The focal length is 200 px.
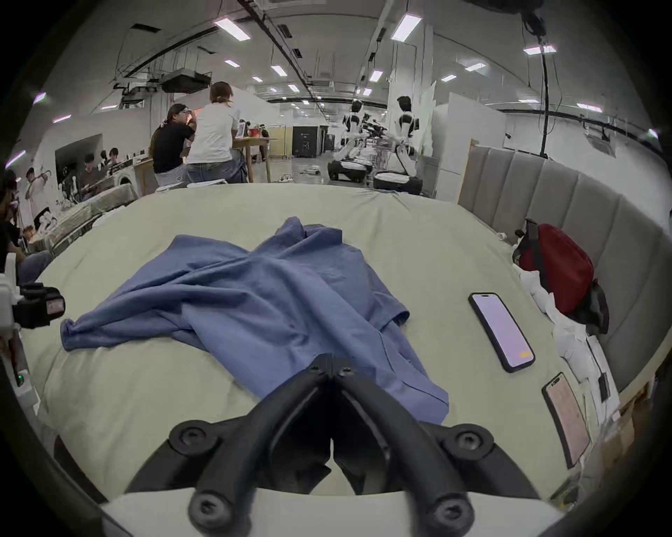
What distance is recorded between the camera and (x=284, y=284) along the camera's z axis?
280 millimetres

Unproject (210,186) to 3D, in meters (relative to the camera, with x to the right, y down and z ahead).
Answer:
(-0.694, -0.456, 0.896)

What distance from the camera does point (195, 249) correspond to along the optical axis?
349mm

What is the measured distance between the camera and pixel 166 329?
19.2cm

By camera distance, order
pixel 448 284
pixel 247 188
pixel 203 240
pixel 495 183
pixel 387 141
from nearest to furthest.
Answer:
pixel 448 284 < pixel 203 240 < pixel 495 183 < pixel 247 188 < pixel 387 141

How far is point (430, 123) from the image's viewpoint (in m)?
2.60

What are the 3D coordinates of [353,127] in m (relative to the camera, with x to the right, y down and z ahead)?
(0.295, -2.382, 2.796)

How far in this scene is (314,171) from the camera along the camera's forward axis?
3916mm

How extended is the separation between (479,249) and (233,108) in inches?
68.15

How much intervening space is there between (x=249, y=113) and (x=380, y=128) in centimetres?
587.9

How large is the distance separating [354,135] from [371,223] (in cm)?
320.4

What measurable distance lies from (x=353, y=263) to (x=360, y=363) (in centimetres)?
19.2

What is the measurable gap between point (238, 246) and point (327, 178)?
3503 millimetres

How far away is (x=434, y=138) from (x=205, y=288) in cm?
360.2

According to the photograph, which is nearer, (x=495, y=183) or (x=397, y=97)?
(x=495, y=183)

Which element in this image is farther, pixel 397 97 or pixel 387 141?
pixel 397 97

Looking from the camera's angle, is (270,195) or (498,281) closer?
(498,281)

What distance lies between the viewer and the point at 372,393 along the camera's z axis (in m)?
0.07

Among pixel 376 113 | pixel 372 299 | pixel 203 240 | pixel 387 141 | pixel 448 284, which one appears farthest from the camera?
pixel 376 113

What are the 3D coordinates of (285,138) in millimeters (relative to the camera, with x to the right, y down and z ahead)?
(-1790, -4616, 5973)

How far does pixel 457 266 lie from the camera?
0.39 m

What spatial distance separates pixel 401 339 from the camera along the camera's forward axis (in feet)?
0.72

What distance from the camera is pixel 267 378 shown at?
0.558ft
